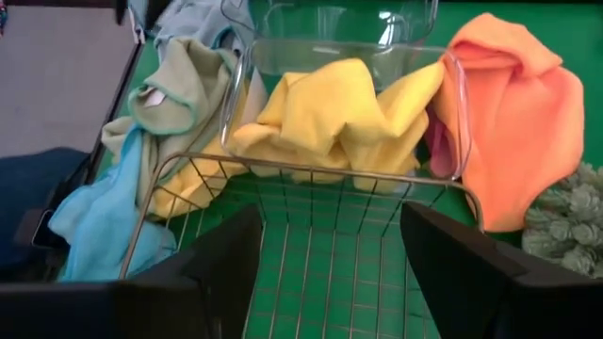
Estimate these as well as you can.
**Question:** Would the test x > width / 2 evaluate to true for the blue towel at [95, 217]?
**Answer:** no

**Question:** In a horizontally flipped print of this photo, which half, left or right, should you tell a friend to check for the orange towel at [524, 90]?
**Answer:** left

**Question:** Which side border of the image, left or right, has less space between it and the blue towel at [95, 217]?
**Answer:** left

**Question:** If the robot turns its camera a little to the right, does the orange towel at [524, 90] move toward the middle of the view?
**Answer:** yes

